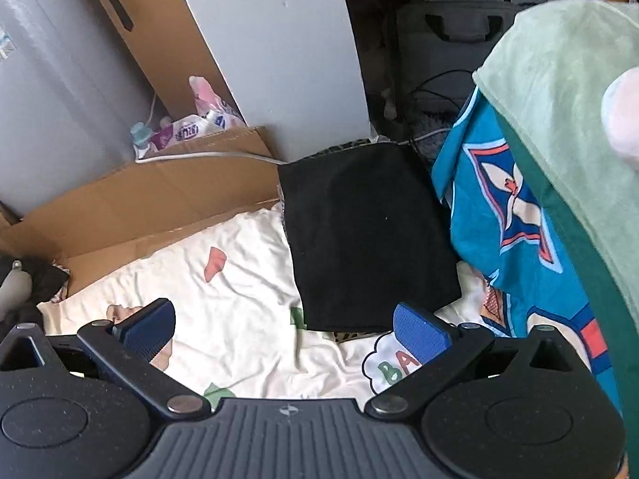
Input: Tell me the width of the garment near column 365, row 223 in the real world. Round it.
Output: 11 inches
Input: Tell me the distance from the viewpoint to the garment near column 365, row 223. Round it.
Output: 23 inches
